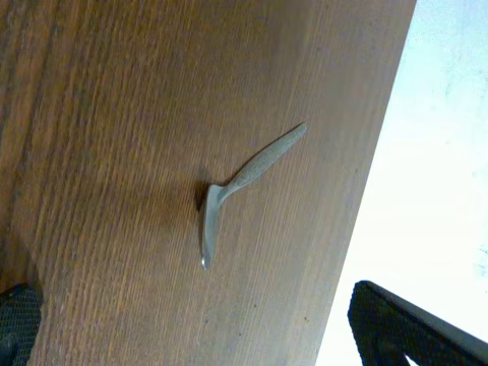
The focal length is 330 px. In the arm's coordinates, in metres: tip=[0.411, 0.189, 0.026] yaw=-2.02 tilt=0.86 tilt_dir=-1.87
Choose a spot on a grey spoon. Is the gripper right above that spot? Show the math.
Grey spoon: at (257, 166)
Where the gripper would land: (113, 253)
Gap right in the image ~ 0.094 m
Gap up in the image ~ 0.012 m
Image right, in the arm's axes = (cos(yaw), sin(yaw)) = (cos(-2.02), sin(-2.02)) = (-0.434, -0.901)
Image up, in the arm's axes = (-sin(yaw), cos(yaw)) = (0.901, -0.434)
Move = gap right * image right + gap up * image up = 0.094 * (-0.434, -0.901) + 0.012 * (0.901, -0.434) = (-0.030, -0.090) m
New position = tip + move = (0.411, 0.189) + (-0.030, -0.090) = (0.381, 0.099) m
Length of the move = sqrt((-0.030)**2 + (-0.090)**2) = 0.095 m
Lined up (within 0.02 m)? 0.095 >= 0.02, so no
